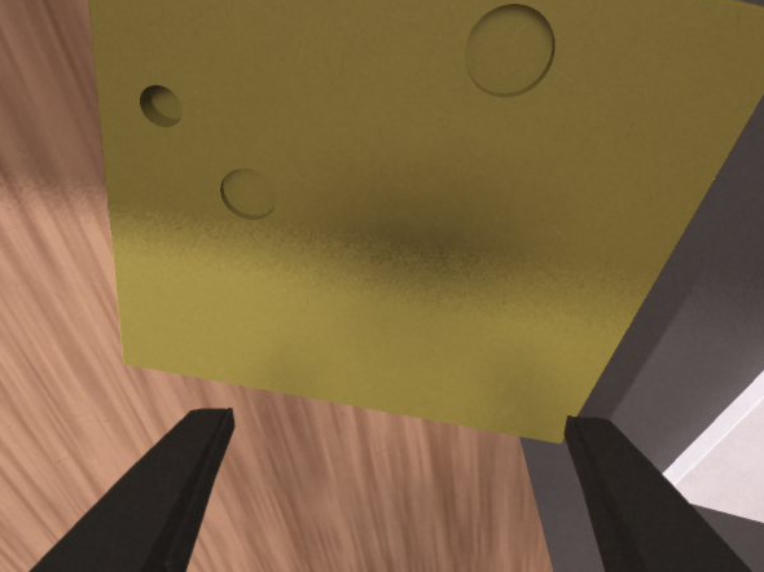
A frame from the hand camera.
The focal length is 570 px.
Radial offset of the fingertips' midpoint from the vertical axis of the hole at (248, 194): 2 inches
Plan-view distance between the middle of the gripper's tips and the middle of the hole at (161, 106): 3 inches
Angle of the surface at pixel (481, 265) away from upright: 90 degrees
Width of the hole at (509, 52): 1 inch
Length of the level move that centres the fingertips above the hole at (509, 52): 2 inches
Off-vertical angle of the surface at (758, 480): 90 degrees
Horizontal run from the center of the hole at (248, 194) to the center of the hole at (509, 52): 3 inches
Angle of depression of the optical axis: 55 degrees
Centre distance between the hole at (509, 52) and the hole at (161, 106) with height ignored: 4 inches
